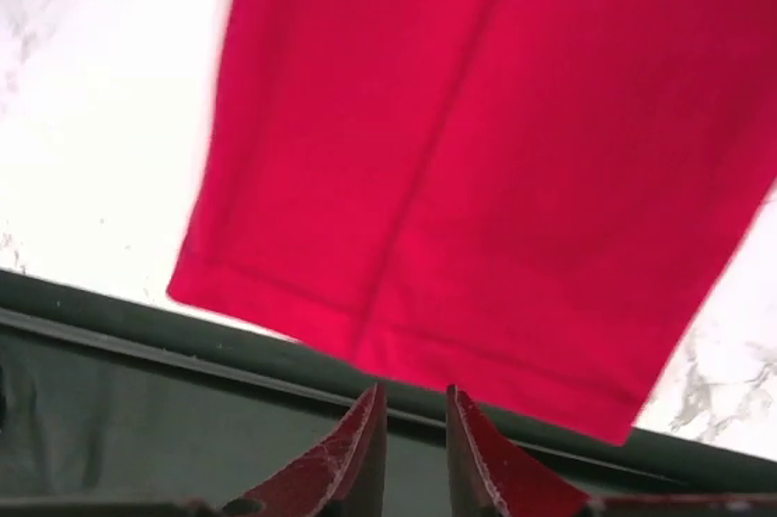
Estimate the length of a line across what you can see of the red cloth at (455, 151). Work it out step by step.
Real size: about 21.2 cm
Edge pixels: (217, 98), (751, 217)
Size in pixels = sqrt((751 - 217)^2 + (217 - 98)^2) = 547 px
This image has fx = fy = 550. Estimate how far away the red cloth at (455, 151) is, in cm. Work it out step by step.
Depth = focal length * real size / size in pixels = 550 * 21.2 / 547 = 21.3 cm
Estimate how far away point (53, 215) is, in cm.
22.5
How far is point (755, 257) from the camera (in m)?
0.222
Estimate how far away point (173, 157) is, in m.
0.215
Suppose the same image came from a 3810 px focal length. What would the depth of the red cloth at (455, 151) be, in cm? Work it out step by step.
Depth = focal length * real size / size in pixels = 3810 * 21.2 / 547 = 147.7 cm
